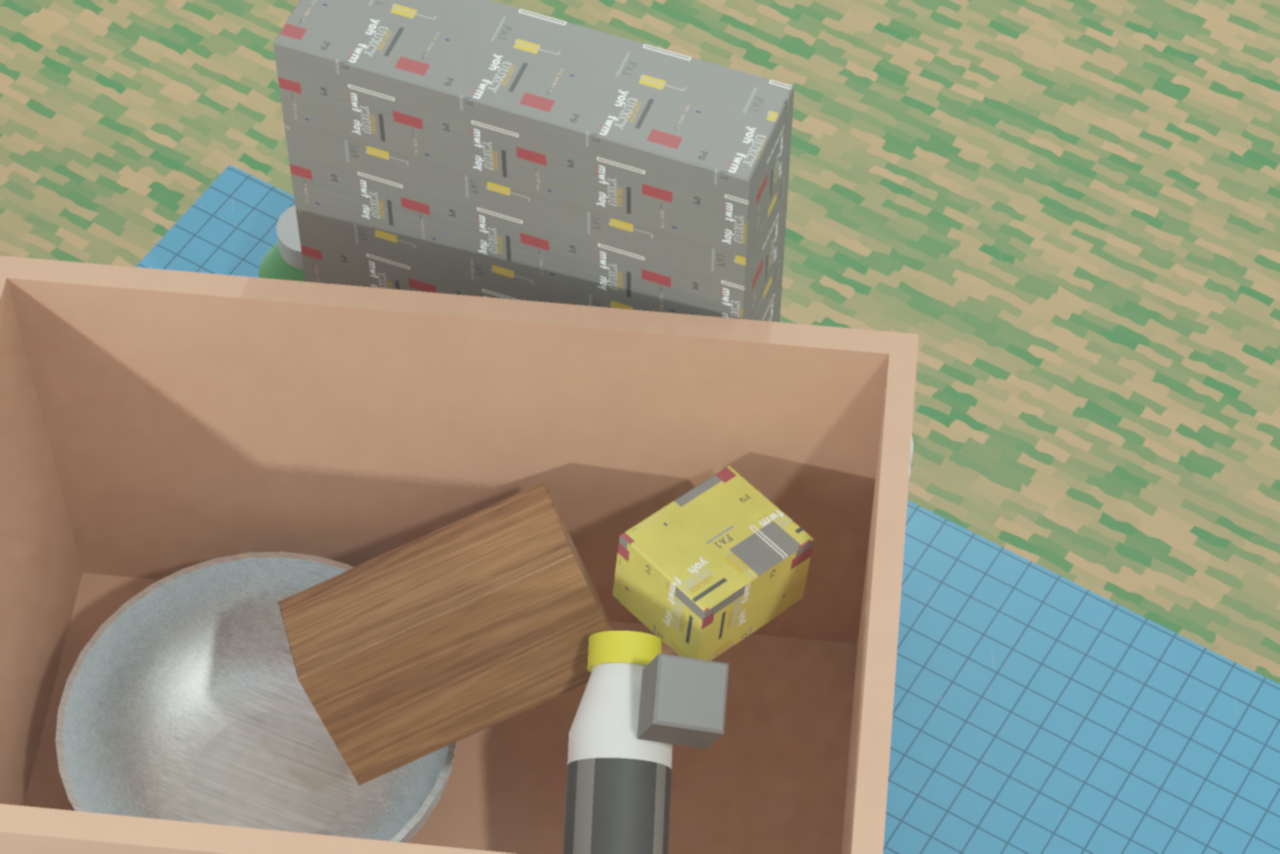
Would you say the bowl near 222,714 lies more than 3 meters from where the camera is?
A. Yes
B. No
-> B. No
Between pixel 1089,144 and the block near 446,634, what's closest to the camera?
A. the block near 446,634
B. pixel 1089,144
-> A. the block near 446,634
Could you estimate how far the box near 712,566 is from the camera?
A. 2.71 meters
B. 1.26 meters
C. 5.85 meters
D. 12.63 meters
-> B. 1.26 meters
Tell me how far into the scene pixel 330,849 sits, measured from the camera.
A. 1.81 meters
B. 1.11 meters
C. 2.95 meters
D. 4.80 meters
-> B. 1.11 meters
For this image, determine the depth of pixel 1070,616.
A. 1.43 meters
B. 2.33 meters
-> A. 1.43 meters
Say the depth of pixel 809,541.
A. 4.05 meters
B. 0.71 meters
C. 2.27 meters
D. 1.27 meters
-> D. 1.27 meters
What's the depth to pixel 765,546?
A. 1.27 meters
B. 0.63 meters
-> A. 1.27 meters
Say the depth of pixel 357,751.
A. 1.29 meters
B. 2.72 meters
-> A. 1.29 meters
